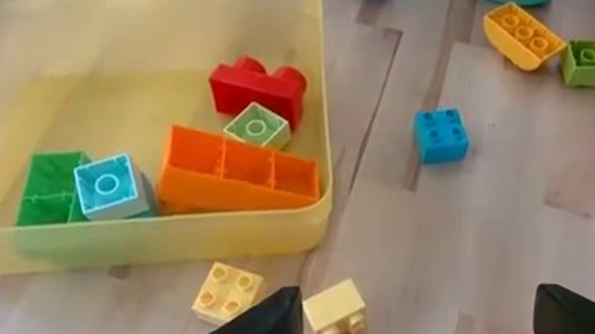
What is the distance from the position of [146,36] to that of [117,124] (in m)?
0.069

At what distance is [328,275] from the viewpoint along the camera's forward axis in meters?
0.319

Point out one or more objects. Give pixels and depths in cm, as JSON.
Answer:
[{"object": "small light-blue block", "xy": [439, 135], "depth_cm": 34.6}]

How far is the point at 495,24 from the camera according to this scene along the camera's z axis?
0.401 m

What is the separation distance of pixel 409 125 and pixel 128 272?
220mm

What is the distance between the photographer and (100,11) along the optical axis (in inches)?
15.63

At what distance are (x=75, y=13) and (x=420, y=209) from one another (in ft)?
0.927

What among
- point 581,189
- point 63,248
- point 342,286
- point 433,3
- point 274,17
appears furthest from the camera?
point 433,3

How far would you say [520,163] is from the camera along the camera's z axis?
13.80 inches

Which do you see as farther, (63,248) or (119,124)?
(119,124)

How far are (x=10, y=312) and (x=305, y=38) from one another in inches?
10.75

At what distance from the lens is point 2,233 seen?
283 mm

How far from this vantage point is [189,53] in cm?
42.3

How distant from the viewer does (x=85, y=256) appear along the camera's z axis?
319 millimetres

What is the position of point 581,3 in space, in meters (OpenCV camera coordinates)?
(0.258, -0.150, 0.439)

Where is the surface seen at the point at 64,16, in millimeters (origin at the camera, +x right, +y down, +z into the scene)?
(-163, -106, 401)

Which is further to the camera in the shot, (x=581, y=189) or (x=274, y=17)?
(x=274, y=17)

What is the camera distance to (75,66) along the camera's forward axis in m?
0.434
